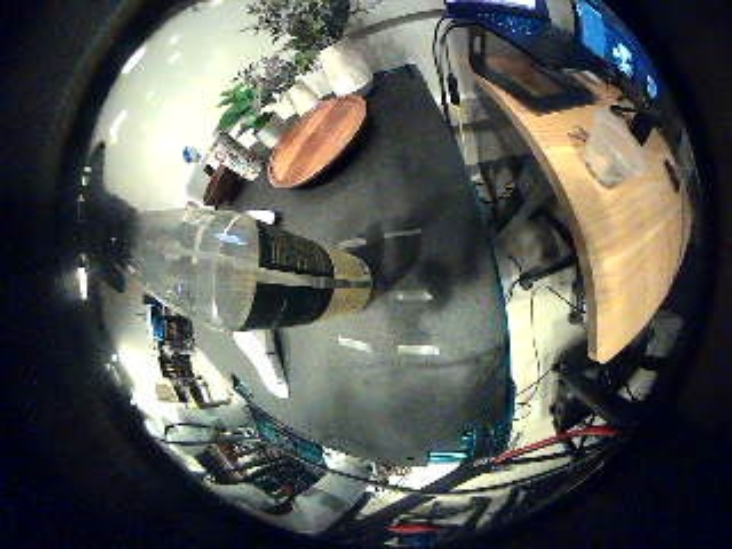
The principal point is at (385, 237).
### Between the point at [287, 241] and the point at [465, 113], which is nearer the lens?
The point at [287, 241]

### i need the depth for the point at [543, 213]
827 millimetres

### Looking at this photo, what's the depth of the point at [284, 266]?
92 millimetres

